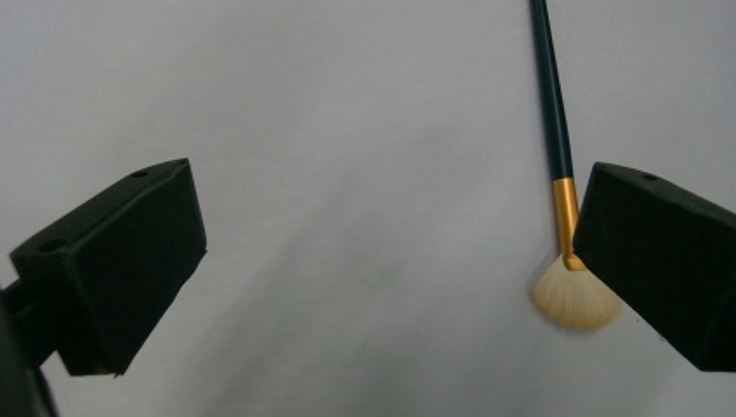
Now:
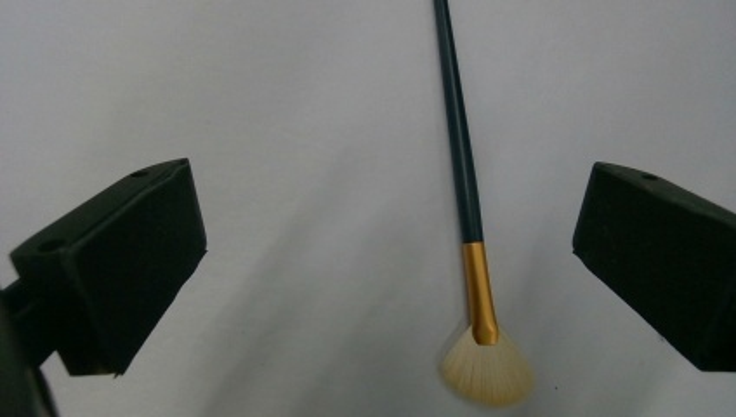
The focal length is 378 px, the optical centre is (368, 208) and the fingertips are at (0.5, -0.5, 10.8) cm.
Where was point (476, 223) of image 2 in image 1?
[566, 160]
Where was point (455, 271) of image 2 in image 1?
[545, 206]
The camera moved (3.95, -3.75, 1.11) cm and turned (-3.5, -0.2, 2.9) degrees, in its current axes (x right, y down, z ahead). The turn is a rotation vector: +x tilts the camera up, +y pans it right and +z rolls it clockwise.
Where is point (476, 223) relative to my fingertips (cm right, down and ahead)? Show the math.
Same point in image 1: (566, 160)
Lens distortion: small
With the camera's turn undone = (566, 160) rotated by (3.5, 0.2, -2.9) degrees = (566, 126)
Disparity in y = 126 − 223 = -97 px
Pixels from centre = 126 − 208 = -82 px
Depth = (focal length × move down − pixels from centre × move ahead) / disparity = (378 × (-3.75) − (-82) × 1.11) / (-97) = (-1417.5 − (-91.02)) / (-97) = -1326.48 / (-97) = 13.7 cm
Right of the camera = (x − centre x) × depth / focal length = (476 − 368) × 13.7 / 378 = 3.9 cm
Down from the camera = (y − centre y) × depth / focal length = (223 − 208) × 13.7 / 378 = 0.5 cm
Offset = (right, down, depth) − fingertips = (3.9, 0.5, 13.7) − (0.5, -0.5, 10.8) = (3.4, 1.0, 2.9) cm
Between the fingers? no
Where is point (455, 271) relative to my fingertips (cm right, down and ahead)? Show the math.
Same point in image 1: (545, 206)
Lens distortion: small
With the camera's turn undone = (545, 206) rotated by (3.5, 0.2, -2.9) degrees = (546, 174)
Disparity in y = 174 − 271 = -97 px
Pixels from centre = 174 − 208 = -34 px
Depth = (focal length × move down − pixels from centre × move ahead) / disparity = (378 × (-3.75) − (-34) × 1.11) / (-97) = (-1417.5 − (-37.74)) / (-97) = -1379.76 / (-97) = 14.2 cm
Right of the camera = (x − centre x) × depth / focal length = (455 − 368) × 14.2 / 378 = 3.3 cm
Down from the camera = (y − centre y) × depth / focal length = (271 − 208) × 14.2 / 378 = 2.4 cm
Offset = (right, down, depth) − fingertips = (3.3, 2.4, 14.2) − (0.5, -0.5, 10.8) = (2.8, 2.9, 3.4) cm
Between the fingers? no
